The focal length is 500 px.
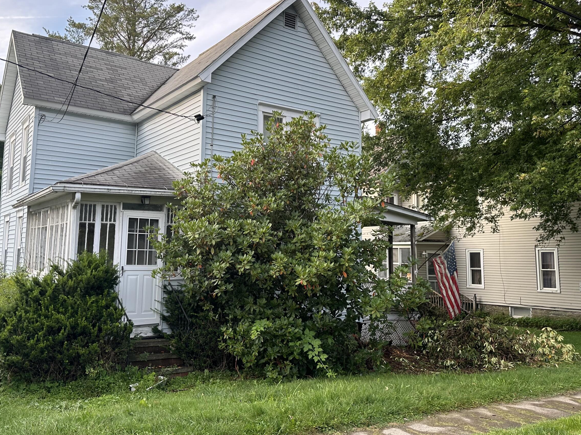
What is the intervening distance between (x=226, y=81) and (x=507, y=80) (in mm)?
7470

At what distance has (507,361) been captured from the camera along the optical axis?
32.8 ft

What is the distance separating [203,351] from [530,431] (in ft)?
17.0

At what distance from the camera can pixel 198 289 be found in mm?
8550

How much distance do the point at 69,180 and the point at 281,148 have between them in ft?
13.0

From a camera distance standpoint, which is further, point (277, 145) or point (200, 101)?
point (200, 101)

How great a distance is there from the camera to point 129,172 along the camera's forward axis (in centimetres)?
1024

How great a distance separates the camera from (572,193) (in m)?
12.3

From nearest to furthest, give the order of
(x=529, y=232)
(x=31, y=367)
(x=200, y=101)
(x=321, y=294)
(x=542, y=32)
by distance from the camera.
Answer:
(x=31, y=367), (x=321, y=294), (x=200, y=101), (x=542, y=32), (x=529, y=232)

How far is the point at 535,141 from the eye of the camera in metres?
13.9

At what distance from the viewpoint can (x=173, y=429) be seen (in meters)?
5.09

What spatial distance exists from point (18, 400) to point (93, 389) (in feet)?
3.44

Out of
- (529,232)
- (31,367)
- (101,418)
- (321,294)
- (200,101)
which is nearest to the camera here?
(101,418)

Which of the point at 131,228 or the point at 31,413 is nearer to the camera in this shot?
the point at 31,413

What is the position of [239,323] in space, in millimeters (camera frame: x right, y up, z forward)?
(-846, -1748, 8215)

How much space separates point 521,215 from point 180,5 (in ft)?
84.4

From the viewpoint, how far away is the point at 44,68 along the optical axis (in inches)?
520

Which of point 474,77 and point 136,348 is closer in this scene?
point 136,348

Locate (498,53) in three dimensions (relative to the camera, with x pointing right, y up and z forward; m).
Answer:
(6.22, 4.95, 15.18)

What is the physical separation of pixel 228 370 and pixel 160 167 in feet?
16.4

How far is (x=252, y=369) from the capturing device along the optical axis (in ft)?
27.9

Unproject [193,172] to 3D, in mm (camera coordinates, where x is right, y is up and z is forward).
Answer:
(-2078, 961, 10501)

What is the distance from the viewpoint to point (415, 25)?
16.1 metres
